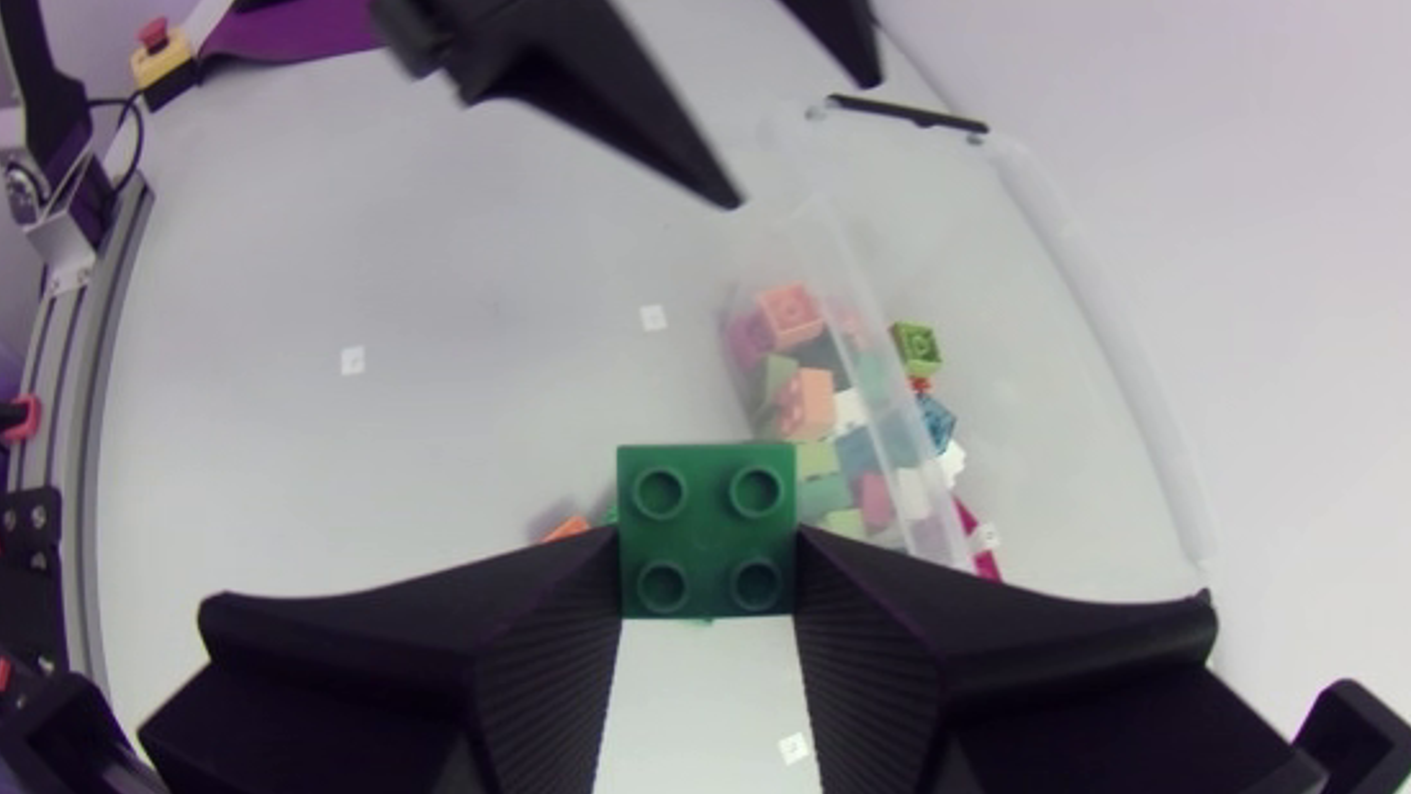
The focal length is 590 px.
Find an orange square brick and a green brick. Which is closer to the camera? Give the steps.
Orange square brick: at (805, 402), depth ≈ 27.9 cm
Green brick: at (708, 494), depth ≈ 9.7 cm
Comparison: 9.7 < 27.9
Answer: green brick
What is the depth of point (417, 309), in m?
0.339
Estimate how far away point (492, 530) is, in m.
0.294
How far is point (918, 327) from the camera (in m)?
0.381
